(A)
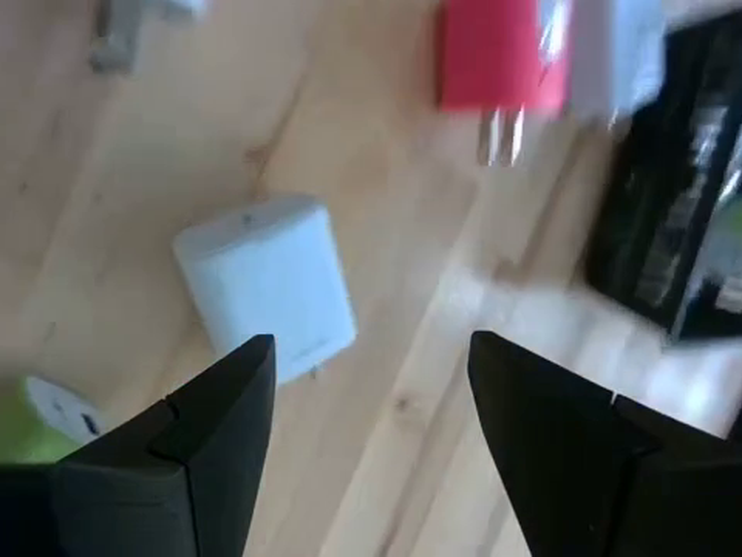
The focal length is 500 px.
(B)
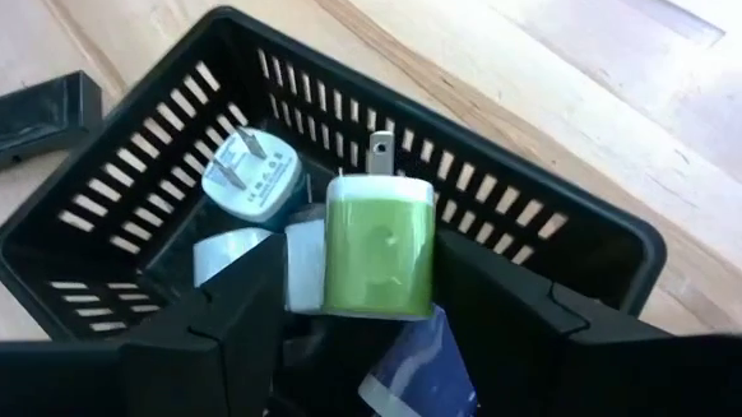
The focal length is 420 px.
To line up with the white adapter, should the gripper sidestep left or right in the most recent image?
left
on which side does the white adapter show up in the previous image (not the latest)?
left
